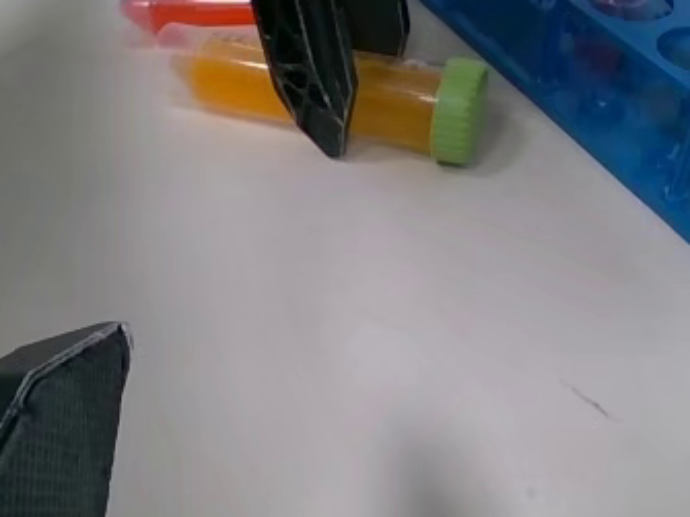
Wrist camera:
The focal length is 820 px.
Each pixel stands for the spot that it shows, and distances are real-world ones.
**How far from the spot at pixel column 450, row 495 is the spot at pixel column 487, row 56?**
19.6 centimeters

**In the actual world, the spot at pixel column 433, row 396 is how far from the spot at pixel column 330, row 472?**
3.5 centimeters

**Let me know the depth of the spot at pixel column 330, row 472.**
18.8 centimeters

